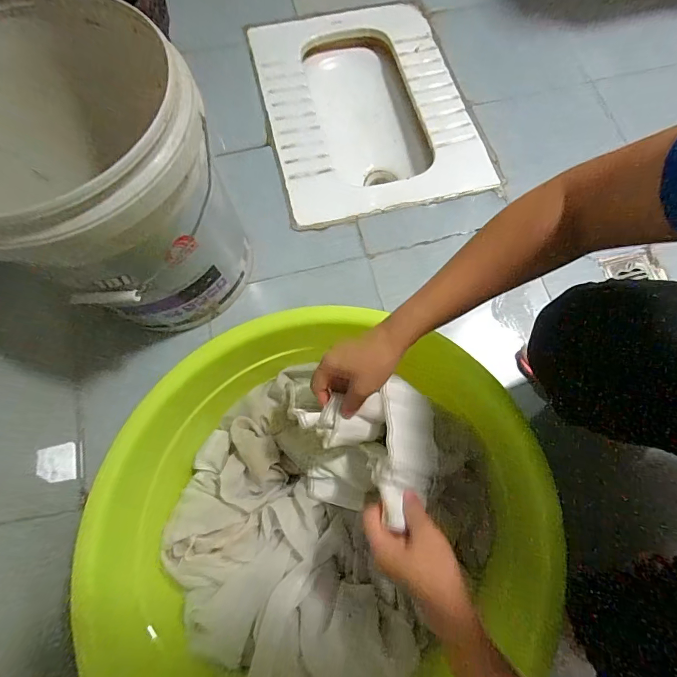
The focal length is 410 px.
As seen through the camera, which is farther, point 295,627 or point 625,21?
point 625,21

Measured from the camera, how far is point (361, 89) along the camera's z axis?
0.94 meters

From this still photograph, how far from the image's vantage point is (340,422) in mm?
447

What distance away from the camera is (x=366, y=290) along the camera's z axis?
2.498ft

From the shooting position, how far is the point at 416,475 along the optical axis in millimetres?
424

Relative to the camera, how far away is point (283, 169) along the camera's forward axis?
833 mm

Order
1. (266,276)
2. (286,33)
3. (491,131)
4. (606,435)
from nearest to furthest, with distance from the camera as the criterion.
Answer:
1. (606,435)
2. (266,276)
3. (491,131)
4. (286,33)

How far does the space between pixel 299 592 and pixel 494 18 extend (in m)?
1.28

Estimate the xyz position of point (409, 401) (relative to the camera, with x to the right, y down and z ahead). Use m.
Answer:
(0.088, 0.073, 0.480)

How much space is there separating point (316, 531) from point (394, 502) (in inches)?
6.63

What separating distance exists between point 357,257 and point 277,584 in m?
0.52

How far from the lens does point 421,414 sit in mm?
481

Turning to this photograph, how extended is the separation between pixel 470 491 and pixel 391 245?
0.47 m

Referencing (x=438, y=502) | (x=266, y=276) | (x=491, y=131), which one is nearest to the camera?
(x=438, y=502)

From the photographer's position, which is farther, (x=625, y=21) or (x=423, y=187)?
(x=625, y=21)

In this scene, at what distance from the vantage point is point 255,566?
1.688ft

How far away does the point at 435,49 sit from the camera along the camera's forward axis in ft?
2.96

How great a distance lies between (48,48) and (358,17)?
0.71 metres

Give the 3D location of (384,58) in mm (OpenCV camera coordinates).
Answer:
(117, -681, 942)

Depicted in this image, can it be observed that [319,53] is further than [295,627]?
Yes

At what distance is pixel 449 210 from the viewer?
0.78 m

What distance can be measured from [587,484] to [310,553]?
32.5 centimetres

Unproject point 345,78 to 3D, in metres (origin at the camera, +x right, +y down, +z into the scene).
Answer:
(0.021, -0.623, 0.938)
